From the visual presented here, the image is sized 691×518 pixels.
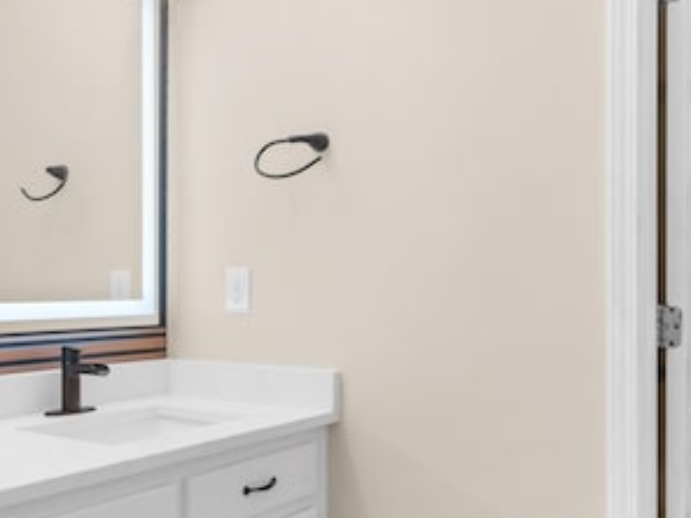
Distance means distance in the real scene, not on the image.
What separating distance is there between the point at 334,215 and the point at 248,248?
0.91ft

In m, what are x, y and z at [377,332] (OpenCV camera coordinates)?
(0.07, 0.18, 2.08)

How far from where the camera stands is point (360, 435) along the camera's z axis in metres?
2.10

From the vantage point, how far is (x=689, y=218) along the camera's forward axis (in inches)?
76.4

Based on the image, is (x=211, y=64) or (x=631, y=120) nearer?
(x=631, y=120)

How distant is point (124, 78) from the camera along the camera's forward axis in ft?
7.69

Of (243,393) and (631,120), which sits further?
(243,393)

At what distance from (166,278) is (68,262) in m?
0.32

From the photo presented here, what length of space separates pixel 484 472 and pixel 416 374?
0.86 feet

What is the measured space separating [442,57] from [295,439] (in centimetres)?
94

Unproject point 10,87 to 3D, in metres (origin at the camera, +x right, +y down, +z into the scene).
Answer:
(-0.83, -0.42, 2.06)

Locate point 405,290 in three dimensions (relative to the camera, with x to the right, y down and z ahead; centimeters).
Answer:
(13, 7, 204)

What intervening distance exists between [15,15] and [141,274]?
0.75m

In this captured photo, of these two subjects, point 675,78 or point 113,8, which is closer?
point 675,78

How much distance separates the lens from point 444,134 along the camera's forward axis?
78.8 inches

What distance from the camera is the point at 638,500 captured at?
5.81 ft

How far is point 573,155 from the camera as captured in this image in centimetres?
186

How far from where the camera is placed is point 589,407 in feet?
6.01

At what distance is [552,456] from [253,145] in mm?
1058

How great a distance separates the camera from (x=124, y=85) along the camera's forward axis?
235 cm

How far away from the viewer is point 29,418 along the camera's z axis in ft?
6.35
